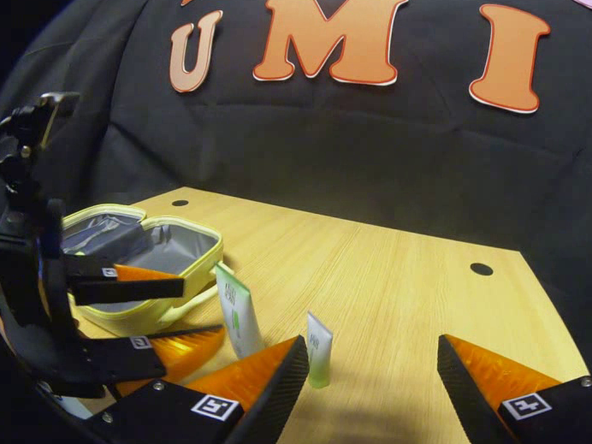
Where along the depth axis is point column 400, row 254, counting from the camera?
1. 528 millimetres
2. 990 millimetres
1.
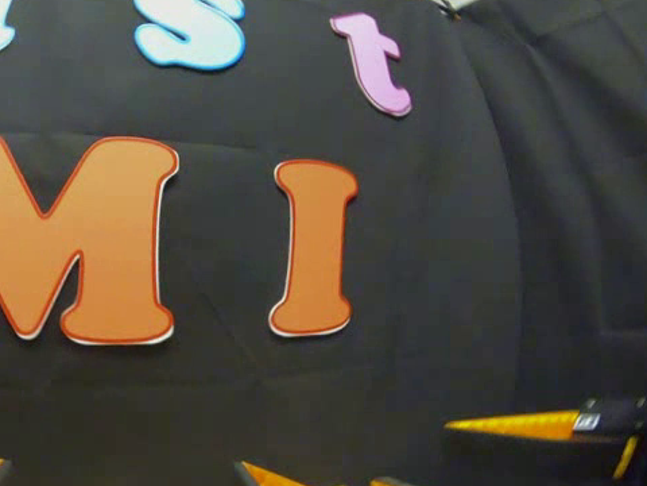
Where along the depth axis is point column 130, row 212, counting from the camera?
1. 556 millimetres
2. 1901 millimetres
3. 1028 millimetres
1.
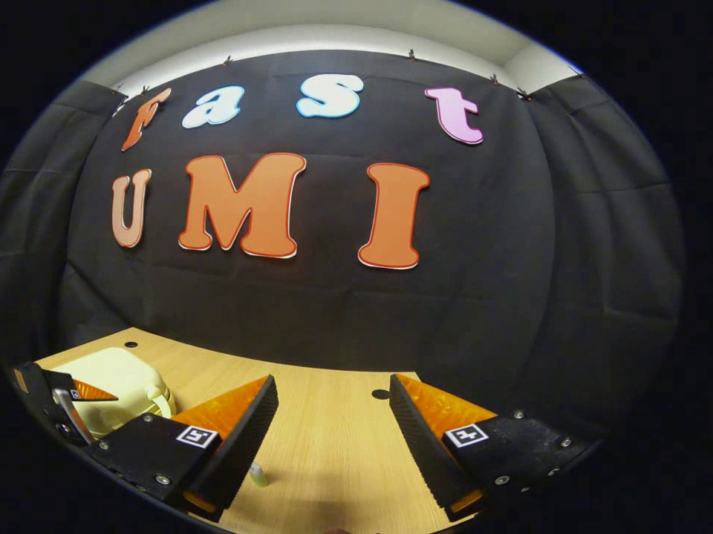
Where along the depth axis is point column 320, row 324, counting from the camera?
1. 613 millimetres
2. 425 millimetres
1.
